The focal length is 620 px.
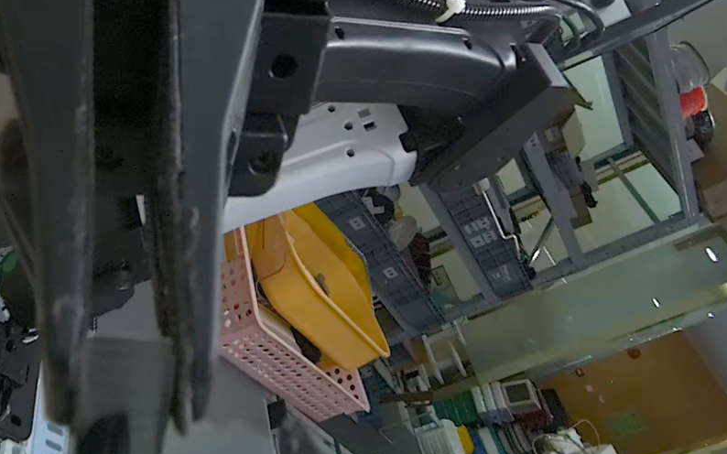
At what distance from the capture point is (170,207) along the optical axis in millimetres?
84

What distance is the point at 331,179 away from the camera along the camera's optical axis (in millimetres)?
434

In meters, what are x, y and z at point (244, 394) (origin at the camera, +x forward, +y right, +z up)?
(0.811, -0.158, -0.195)

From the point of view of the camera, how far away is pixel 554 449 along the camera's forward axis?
1.177 meters

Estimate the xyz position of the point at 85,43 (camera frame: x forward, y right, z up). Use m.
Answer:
(0.087, -0.043, 0.026)

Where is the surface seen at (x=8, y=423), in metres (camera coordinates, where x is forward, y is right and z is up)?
(0.415, -0.250, -0.132)

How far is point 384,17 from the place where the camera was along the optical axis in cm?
34.7

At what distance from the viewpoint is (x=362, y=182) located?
17.33 inches

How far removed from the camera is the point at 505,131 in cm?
41.2

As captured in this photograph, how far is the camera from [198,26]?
97 mm

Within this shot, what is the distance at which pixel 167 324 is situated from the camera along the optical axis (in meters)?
0.084

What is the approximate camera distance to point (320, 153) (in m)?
0.425
